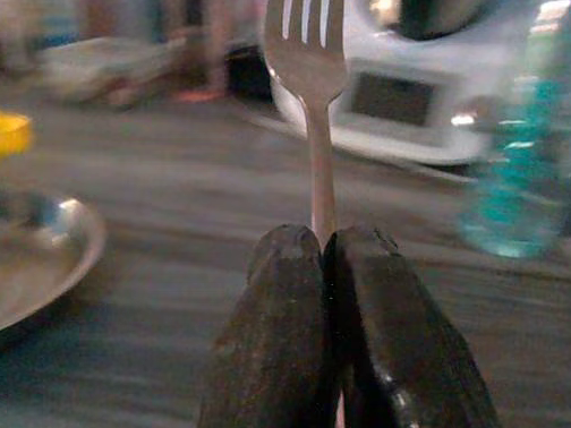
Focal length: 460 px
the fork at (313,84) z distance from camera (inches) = 5.4
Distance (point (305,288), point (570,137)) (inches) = 11.1
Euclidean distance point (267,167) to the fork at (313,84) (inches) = 12.2
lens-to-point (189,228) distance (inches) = 13.0
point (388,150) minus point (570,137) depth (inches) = 6.9
